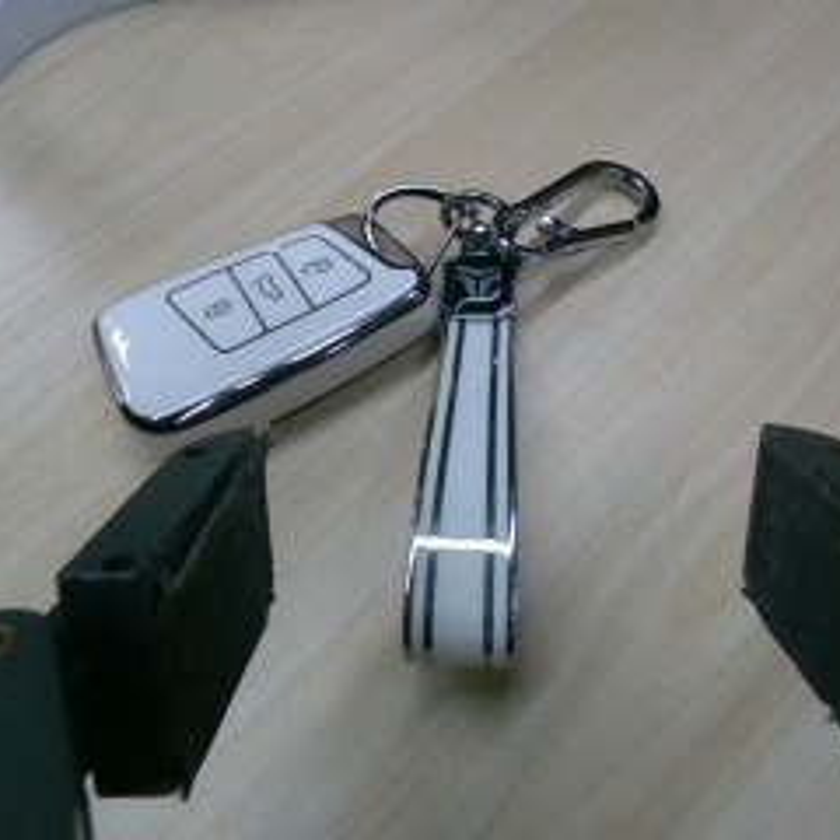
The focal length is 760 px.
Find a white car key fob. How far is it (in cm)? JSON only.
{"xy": [232, 341], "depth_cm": 14.6}
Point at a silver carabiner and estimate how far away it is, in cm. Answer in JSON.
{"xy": [558, 239], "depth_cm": 16.1}
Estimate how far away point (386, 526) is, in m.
0.143
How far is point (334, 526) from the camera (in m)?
0.144
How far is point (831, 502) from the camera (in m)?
0.080
